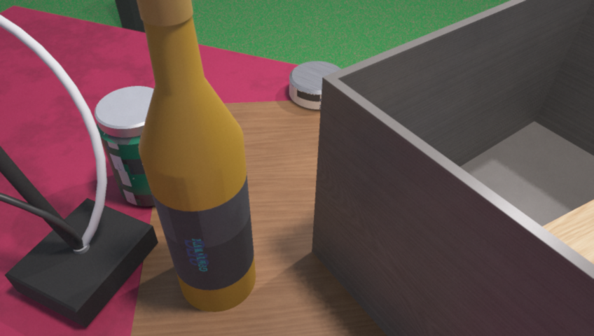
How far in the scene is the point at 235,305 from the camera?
0.444 m

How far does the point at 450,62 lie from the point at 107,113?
1.108 ft

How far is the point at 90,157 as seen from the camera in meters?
0.594

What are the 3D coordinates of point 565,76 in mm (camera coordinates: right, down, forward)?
(345, -118, 591)

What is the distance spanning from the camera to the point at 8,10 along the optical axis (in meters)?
0.884

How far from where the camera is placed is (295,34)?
2414 mm

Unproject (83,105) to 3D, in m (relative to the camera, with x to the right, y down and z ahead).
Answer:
(-0.184, -0.054, 0.395)

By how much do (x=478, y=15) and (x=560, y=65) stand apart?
0.249 m

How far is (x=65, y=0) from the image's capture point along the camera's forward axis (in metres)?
2.665

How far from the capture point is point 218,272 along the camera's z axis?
39.6cm

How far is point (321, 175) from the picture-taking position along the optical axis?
1.325ft

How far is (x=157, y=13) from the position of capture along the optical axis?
253mm

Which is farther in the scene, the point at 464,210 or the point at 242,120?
the point at 242,120

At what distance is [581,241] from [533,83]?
0.234 m

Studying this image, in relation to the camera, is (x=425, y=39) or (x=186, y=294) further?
(x=186, y=294)

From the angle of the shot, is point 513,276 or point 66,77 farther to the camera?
point 66,77

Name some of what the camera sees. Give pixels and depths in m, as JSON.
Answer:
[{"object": "bottle", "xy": [195, 165], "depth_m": 0.309}]

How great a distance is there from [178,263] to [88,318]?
0.361 feet
